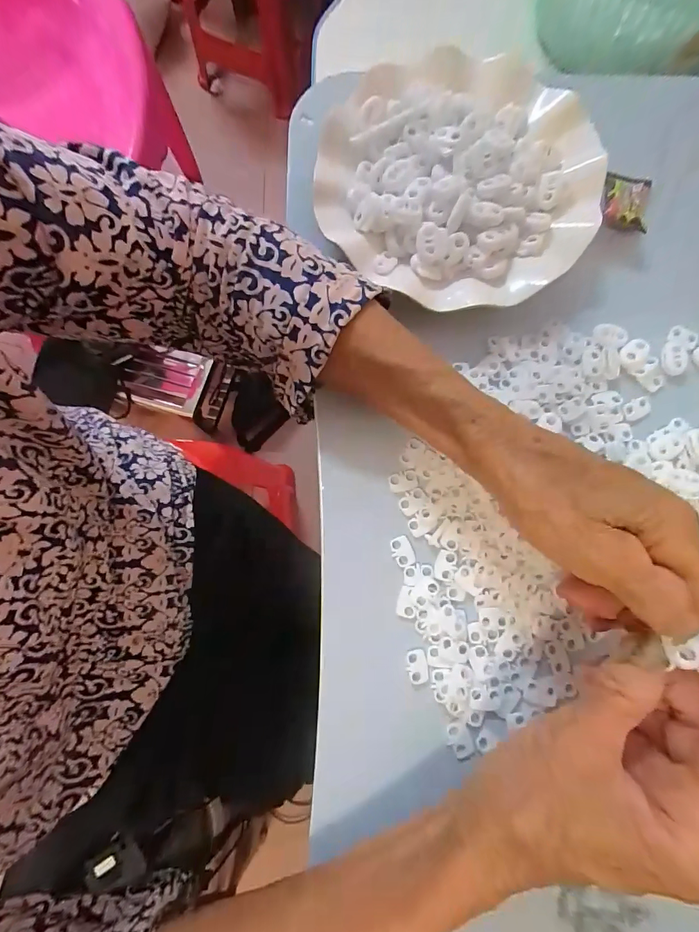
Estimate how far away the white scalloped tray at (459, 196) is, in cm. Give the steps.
Endpoints: (313, 177), (606, 177)
Actual span: about 19.5 cm
Apparent span = 606 - 313 = 293 px
Focal length: about 400 px
Distance = focal length * actual span / apparent span = 400 * 19.5 / 293 = 26.6 cm
